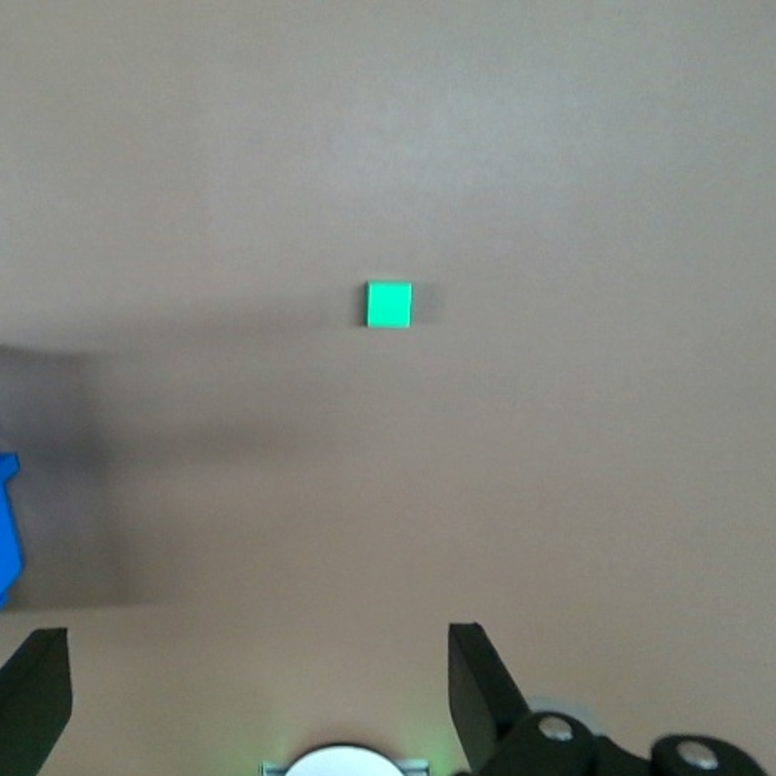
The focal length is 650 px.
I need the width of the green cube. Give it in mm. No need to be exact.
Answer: About 38 mm, judging by the image.
